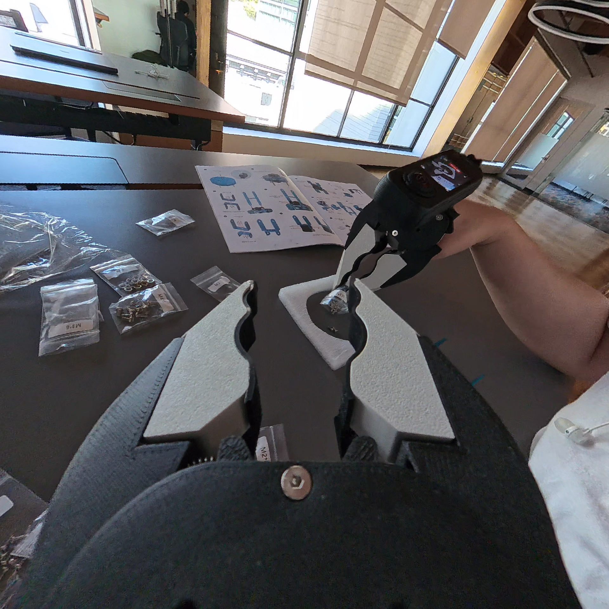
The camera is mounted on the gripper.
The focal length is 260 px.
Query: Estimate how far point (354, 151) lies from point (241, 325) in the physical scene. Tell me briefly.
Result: That's roughly 5226 mm.
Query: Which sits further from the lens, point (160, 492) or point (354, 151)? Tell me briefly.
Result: Point (354, 151), it's more distant.
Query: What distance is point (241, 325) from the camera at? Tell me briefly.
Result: Estimated at 99 mm.
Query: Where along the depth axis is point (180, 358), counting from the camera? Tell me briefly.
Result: 84 mm, roughly.
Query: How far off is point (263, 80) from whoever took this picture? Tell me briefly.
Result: Roughly 3200 mm from the viewpoint.
